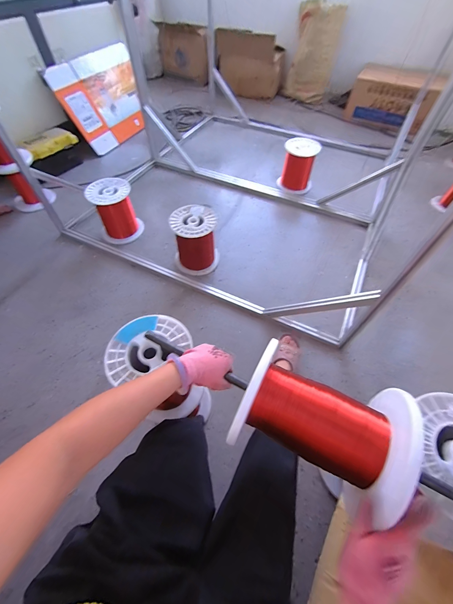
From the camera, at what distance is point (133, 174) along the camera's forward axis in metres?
1.655

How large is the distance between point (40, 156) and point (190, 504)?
1.870 meters

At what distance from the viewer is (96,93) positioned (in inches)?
66.83

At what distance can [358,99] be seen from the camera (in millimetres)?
2029

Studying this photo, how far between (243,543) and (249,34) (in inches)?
117.97

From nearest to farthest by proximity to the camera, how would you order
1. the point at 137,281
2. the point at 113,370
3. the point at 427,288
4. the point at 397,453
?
the point at 397,453
the point at 113,370
the point at 137,281
the point at 427,288

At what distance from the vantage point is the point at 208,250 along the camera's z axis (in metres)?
1.178

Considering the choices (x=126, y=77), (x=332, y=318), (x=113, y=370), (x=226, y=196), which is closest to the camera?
(x=113, y=370)

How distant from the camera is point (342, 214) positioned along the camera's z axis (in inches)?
57.91

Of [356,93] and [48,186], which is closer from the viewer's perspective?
[48,186]

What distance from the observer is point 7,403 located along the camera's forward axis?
884 millimetres

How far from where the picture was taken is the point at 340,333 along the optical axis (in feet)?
3.382

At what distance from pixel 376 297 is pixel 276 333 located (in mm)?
411

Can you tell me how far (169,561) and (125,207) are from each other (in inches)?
48.23

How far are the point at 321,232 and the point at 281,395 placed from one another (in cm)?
119.5

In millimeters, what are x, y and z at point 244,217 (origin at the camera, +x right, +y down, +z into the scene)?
(96, -462, 1421)

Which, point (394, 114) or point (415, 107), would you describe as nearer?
point (415, 107)

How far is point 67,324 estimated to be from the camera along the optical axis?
1.048 m

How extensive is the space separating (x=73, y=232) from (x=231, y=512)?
1426mm

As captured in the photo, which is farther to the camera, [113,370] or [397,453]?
[113,370]

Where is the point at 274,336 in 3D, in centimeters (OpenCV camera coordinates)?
(19.1, 13.7, 104.4)

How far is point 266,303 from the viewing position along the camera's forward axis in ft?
3.740

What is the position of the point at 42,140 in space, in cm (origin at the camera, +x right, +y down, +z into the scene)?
(-107.8, -94.9, 152.2)
